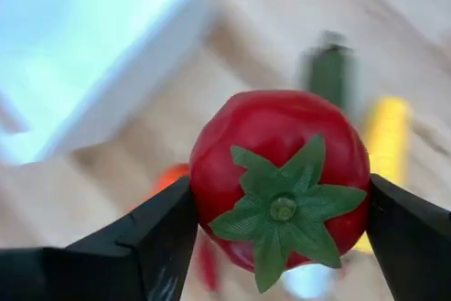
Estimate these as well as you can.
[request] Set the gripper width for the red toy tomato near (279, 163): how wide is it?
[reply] 55 mm
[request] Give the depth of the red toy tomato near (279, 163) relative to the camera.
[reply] 84 mm
